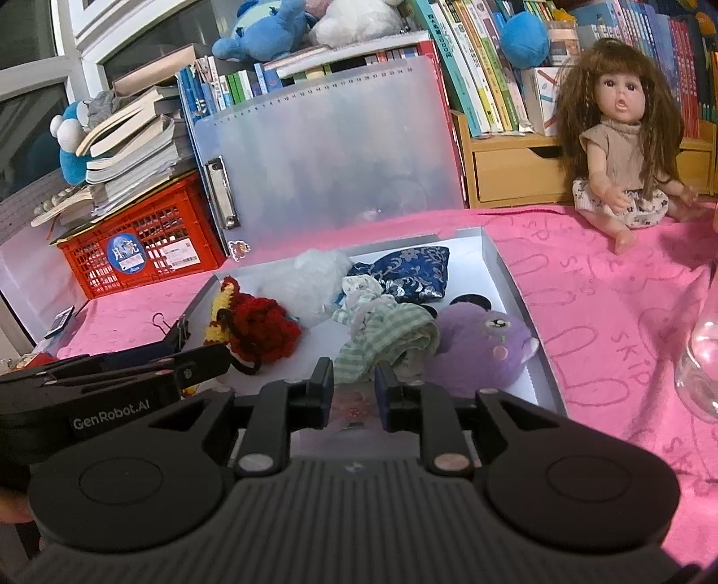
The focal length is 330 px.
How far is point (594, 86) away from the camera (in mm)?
261

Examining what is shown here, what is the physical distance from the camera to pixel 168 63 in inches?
13.90

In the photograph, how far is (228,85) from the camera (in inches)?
14.55

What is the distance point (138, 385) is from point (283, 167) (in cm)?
35.6

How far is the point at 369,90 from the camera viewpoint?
35.4 centimetres

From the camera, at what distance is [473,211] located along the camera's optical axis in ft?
1.29

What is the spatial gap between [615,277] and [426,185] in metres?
0.25

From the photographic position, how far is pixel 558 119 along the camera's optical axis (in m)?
0.33

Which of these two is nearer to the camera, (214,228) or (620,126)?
(620,126)

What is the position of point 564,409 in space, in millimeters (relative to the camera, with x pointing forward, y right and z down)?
(133, 103, 61)

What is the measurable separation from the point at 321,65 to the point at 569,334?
41.4cm

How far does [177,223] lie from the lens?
0.44m

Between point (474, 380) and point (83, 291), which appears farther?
point (83, 291)

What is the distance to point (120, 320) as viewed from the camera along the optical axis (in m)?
0.42

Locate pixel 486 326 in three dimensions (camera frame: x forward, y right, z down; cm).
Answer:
(19.1, 7.9, 2.4)

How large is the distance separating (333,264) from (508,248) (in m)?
0.18

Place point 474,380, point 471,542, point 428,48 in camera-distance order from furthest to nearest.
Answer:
point 428,48, point 474,380, point 471,542

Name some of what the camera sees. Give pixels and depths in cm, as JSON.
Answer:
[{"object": "pink table", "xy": [606, 292], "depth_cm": 23.2}, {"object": "long-haired doll", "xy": [624, 148], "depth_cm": 26.9}, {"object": "green checked cloth doll", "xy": [386, 333], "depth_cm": 18.5}]
